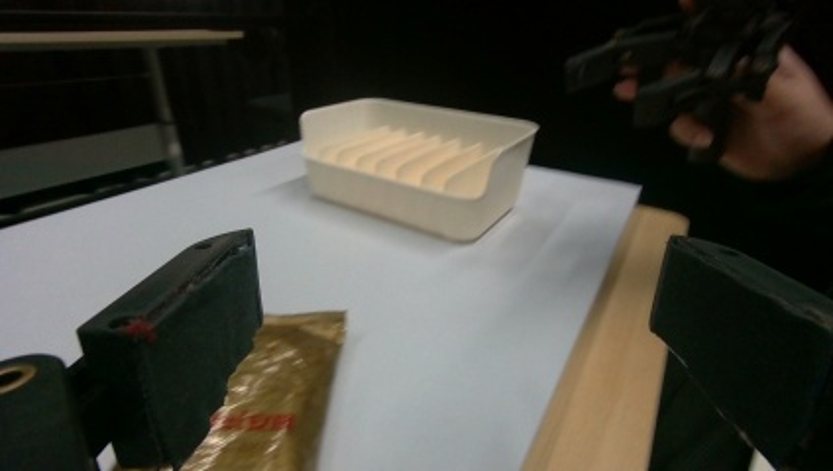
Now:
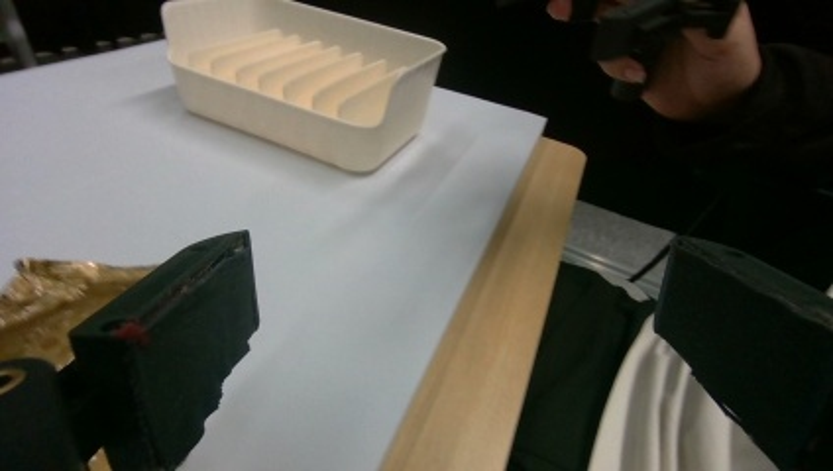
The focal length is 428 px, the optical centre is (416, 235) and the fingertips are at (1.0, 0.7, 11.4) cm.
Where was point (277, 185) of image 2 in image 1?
[390, 252]
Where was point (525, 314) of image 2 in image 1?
[640, 372]
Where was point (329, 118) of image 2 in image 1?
[435, 193]
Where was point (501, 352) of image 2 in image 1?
[618, 408]
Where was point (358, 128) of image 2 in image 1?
[462, 200]
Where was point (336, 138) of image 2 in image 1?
[442, 210]
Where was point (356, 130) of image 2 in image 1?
[460, 202]
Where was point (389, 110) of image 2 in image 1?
[490, 183]
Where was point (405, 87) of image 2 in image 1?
[503, 163]
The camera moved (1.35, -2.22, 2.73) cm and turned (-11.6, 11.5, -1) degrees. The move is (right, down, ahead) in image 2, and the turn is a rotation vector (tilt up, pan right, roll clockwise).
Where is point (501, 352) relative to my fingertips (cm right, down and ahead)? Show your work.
Same point in image 1: (618, 408)
Lens distortion: small
Without the rotation = (618, 408) rotated by (11.6, -11.5, 1) degrees = (511, 308)
Shift in y = 308 - 352 = -44 px
Pixels from centre = 308 - 235 = 73 px
Depth = (focal length * move down - pixels from centre * move ahead) / shift = (428 * (-2.22) - 73 * 2.73) / (-44) = (-950.16 - 199.29) / (-44) = -1149.45 / (-44) = 26.1 cm
Right of the camera = (x - centre x) * depth / focal length = (501 - 416) * 26.1 / 428 = 5.2 cm
Down from the camera = (y - centre y) * depth / focal length = (352 - 235) * 26.1 / 428 = 7.1 cm
From the fingertips = (right, down, depth) - fingertips = (5.2, 7.1, 26.1) - (1.0, 0.7, 11.4) = (4.2, 6.4, 14.7) cm
Between the fingers? no
